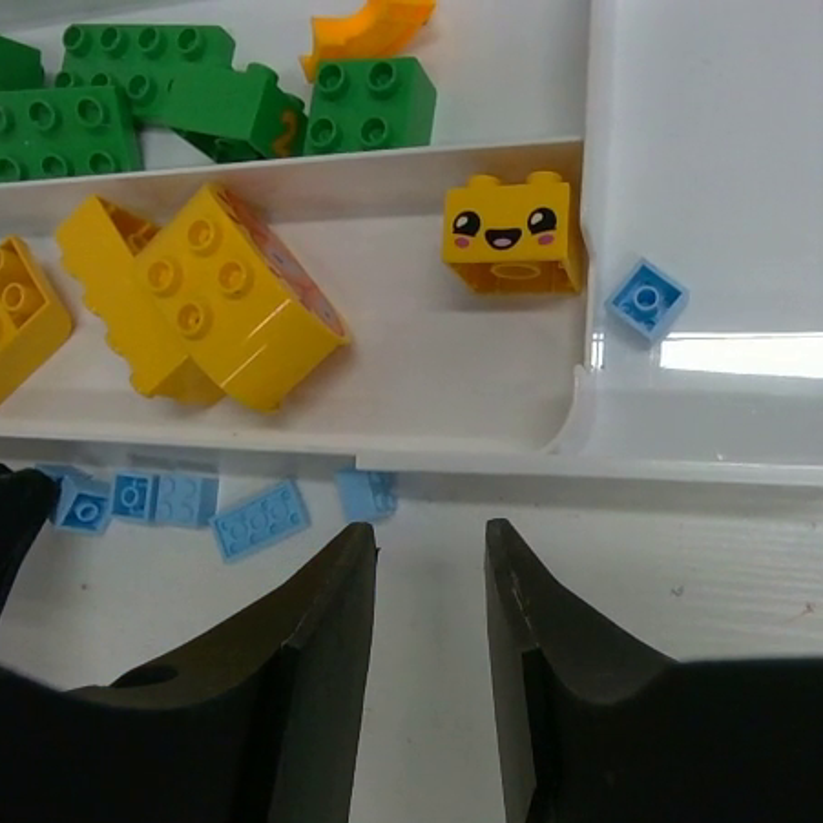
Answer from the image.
Turn the photo upside down with a half-turn. Is the yellow face brick at (x=510, y=236) then to the right or left of the curved orange lego at (x=375, y=31)?
left
If a robot wrongly reported which side of the small blue lego at (x=367, y=491) the yellow face brick at (x=510, y=236) is on, what did it report, left or right?
left
To move the small blue brick at (x=274, y=515) toward the frame edge it is already nearest, should the wrist yaw right or left?
right
